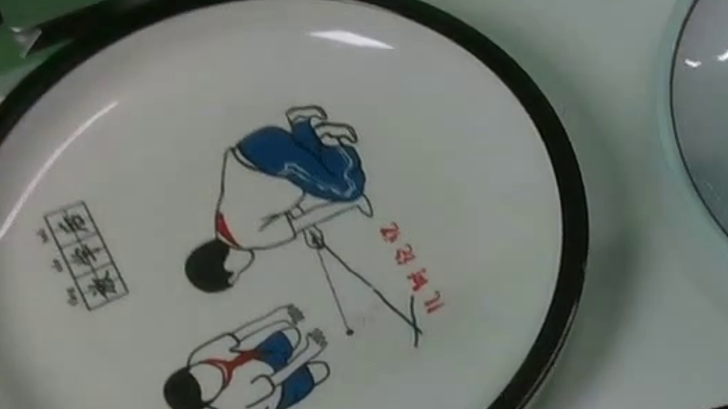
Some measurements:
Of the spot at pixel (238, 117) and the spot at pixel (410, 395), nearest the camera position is the spot at pixel (410, 395).
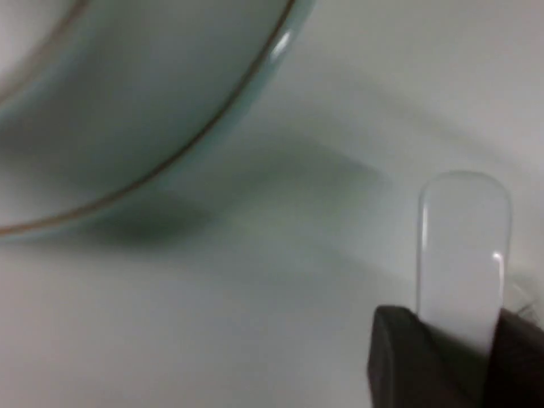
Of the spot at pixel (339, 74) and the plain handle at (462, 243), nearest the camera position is the plain handle at (462, 243).
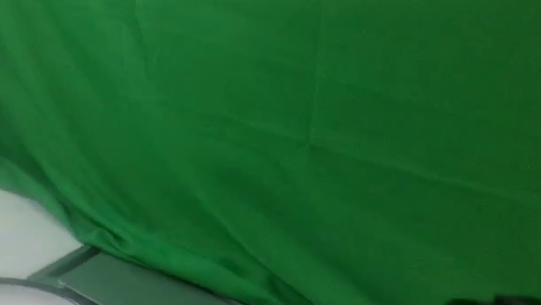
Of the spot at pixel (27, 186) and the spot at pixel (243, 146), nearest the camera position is the spot at pixel (243, 146).
